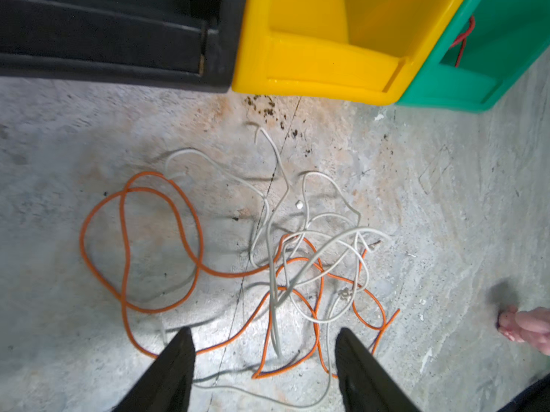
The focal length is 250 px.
Q1. Direction check: does moving the yellow plastic bin at column 342, row 30 to the pink plush toy mean going left or right in the image?
a) left b) right
A1. b)

Q2. Which direction in the image, down or up, should the pink plush toy be moved toward the green plastic bin at column 518, row 10?
a) down b) up
A2. b)

Q3. Must the green plastic bin at column 518, row 10 go left or right to be in the horizontal centre of the picture?
a) right b) left
A3. b)

Q4. For moving the yellow plastic bin at column 342, row 30 to the pink plush toy, state the direction in the image: up or down.
a) up b) down
A4. b)

